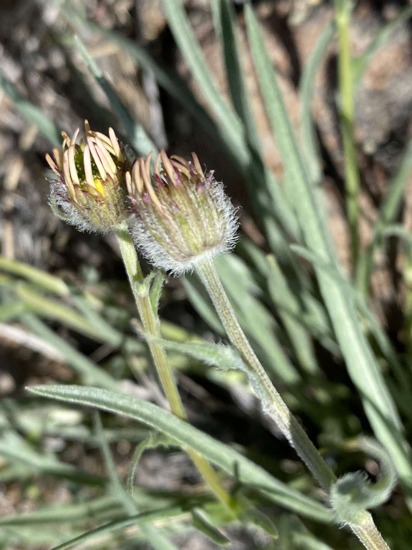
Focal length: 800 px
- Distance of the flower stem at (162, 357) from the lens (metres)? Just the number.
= 0.102
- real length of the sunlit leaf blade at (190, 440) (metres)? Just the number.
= 0.042
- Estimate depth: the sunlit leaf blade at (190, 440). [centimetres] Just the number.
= 10.1
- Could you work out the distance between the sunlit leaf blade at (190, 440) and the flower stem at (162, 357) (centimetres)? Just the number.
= 1.1
